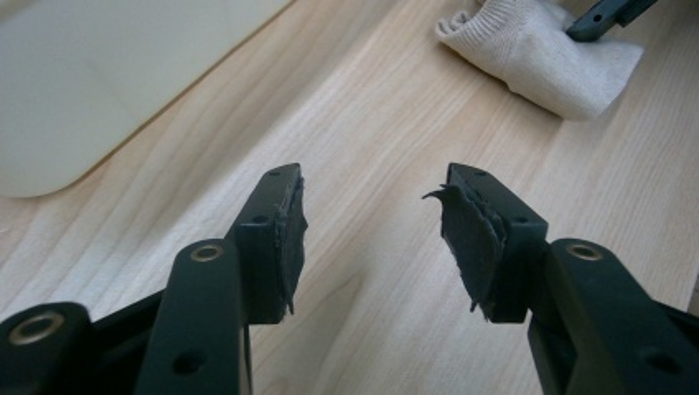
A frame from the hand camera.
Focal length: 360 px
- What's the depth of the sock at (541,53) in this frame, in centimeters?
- 16.1 centimeters
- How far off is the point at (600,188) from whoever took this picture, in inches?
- 6.7 inches
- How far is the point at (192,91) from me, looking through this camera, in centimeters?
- 16.7 centimeters
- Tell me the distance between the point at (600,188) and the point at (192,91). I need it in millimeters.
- 200 millimeters
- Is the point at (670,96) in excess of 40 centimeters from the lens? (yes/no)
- no
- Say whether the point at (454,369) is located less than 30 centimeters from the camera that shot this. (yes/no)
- yes
